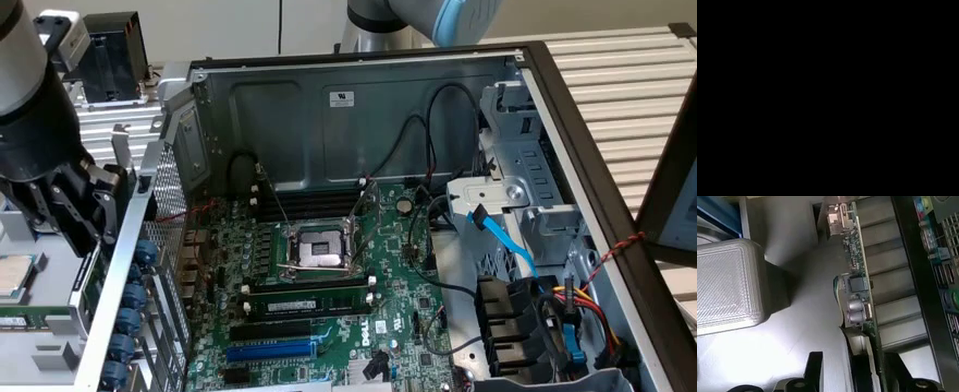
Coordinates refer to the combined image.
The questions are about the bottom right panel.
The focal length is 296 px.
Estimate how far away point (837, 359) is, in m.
0.227
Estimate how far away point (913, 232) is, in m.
0.231
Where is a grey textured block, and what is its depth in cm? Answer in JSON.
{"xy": [718, 285], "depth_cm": 9.7}
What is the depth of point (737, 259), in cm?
9.9
